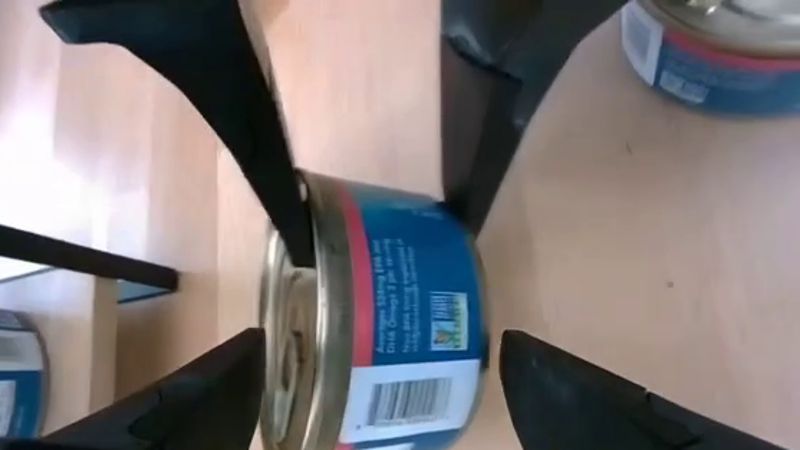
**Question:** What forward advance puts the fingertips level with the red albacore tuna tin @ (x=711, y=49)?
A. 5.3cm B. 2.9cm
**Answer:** B

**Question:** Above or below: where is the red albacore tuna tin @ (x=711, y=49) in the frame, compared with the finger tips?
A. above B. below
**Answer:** A

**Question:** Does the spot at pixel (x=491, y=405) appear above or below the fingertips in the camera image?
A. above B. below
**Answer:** B

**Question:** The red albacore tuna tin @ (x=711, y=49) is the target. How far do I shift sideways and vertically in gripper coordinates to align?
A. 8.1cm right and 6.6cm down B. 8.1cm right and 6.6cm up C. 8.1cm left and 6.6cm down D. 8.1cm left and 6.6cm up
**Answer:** B

